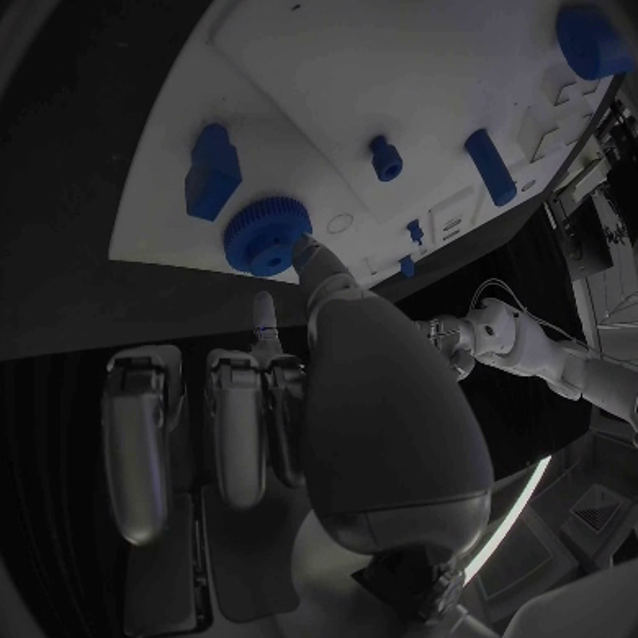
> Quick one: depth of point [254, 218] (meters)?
Roughly 0.116 meters.
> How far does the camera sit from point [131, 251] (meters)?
Depth: 0.100 meters.
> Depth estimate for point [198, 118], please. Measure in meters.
About 0.064 meters.
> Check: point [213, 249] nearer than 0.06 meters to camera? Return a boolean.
false
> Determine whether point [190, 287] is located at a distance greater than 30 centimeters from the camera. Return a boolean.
false
